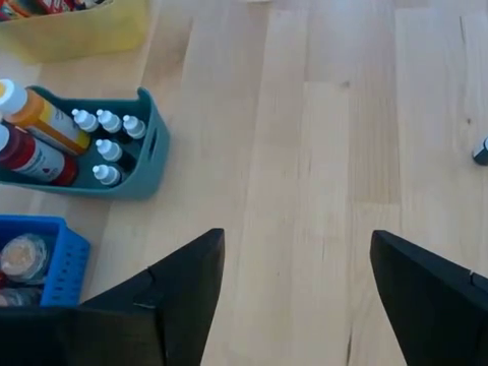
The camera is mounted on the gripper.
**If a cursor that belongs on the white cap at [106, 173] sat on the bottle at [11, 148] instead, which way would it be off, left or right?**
left

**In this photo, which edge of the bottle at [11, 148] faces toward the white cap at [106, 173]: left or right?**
right

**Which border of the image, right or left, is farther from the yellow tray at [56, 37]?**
right

